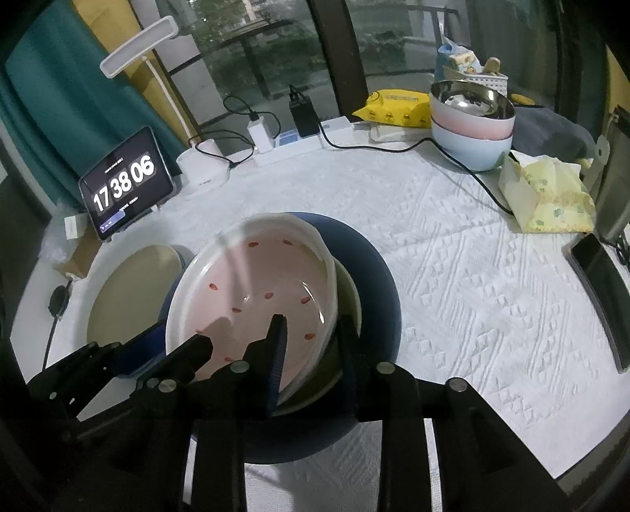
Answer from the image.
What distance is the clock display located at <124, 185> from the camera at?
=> Approximately 16 inches.
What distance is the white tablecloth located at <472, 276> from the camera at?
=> Approximately 7 inches.
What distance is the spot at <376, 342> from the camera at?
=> Approximately 4 inches.
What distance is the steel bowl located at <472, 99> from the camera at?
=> Approximately 9 inches.
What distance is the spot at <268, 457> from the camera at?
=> Approximately 3 inches.
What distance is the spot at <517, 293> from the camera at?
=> Approximately 6 inches.
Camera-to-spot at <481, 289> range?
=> Approximately 7 inches.
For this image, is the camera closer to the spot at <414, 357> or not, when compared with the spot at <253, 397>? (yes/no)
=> No.
